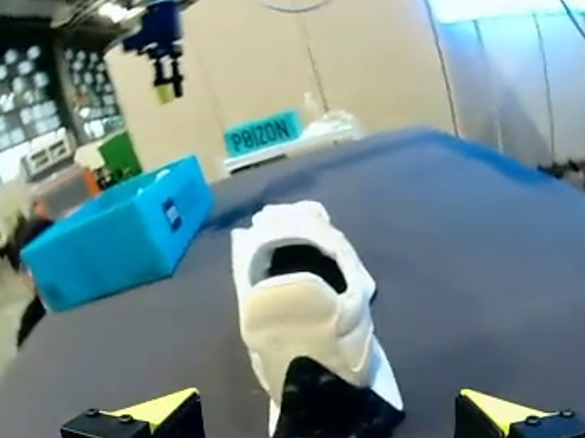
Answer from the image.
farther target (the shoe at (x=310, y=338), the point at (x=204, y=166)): The point at (x=204, y=166)
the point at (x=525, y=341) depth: 21.7 cm
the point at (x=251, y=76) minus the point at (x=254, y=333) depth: 217.5 cm
